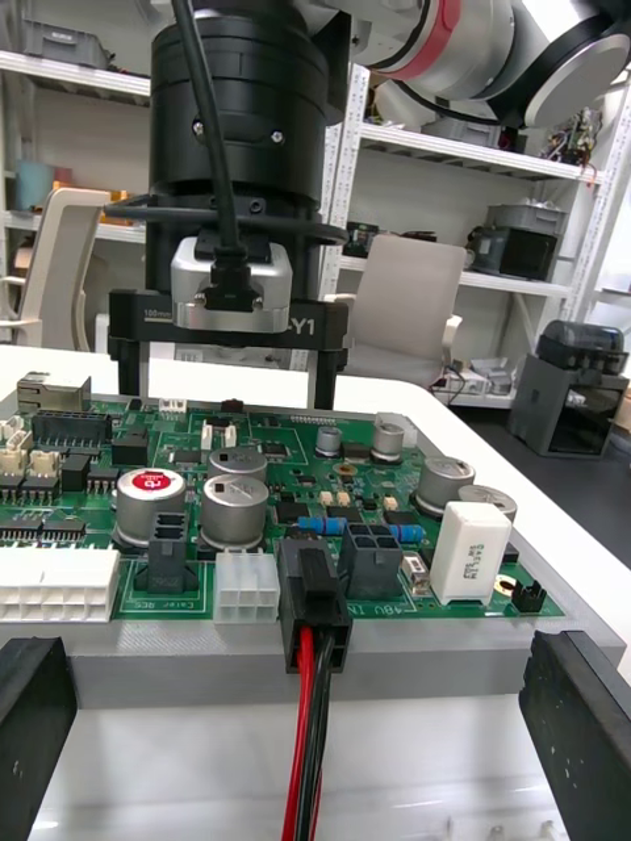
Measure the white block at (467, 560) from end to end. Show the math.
Real size ≈ 2.6 cm
Opposite edges: (457, 602), (482, 502)
Size in the image = √((482 − 457)² + (602 − 502)²) = 103 px
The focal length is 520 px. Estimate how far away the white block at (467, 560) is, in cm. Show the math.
Depth = focal length × real size / size in the image = 520 × 2.6 / 103 = 13.1 cm
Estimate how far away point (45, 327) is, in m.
1.21
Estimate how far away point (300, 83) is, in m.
0.23
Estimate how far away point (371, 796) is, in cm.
13.5
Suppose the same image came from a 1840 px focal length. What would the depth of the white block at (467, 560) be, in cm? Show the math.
Depth = focal length × real size / size in the image = 1840 × 2.6 / 103 = 46.4 cm
